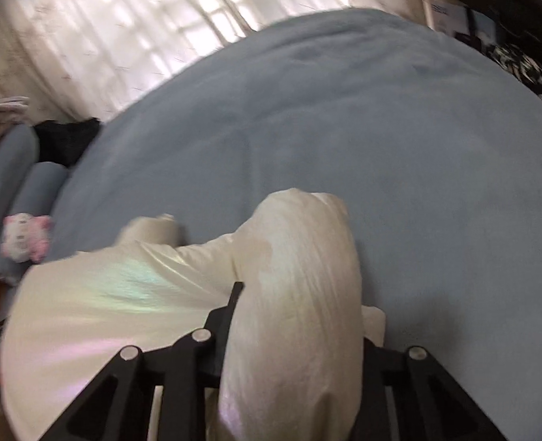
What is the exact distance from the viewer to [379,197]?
21.0 centimetres

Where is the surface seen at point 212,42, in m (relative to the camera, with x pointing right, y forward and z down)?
(-0.270, 0.885, -0.817)

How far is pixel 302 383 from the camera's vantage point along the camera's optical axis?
59mm

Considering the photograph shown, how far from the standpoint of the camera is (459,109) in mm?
229

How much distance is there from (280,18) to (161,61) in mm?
590

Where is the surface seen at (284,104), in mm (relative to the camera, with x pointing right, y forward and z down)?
(20, 362, -185)

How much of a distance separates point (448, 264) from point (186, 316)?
7.86 inches

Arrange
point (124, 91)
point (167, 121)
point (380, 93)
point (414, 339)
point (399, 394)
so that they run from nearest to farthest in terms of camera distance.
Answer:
point (399, 394) → point (414, 339) → point (380, 93) → point (167, 121) → point (124, 91)

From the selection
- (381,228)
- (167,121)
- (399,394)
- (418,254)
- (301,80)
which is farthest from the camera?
(167,121)

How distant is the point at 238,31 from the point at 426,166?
1.06 metres

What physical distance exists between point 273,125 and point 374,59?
0.833ft

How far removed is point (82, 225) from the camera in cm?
45.1

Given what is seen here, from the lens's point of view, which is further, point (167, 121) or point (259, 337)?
point (167, 121)

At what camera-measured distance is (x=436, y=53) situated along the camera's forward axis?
314mm

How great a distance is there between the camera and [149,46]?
2.748ft

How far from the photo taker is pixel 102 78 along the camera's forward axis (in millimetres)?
882

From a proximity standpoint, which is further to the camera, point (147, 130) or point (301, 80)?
point (147, 130)

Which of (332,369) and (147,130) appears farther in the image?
(147,130)

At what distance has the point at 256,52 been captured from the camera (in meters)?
0.59

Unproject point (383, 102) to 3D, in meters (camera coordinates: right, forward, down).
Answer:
(0.154, 0.284, -0.163)

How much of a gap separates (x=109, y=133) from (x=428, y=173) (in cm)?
108.7

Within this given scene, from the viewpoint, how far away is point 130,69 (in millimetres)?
897

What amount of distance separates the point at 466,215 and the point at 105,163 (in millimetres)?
817
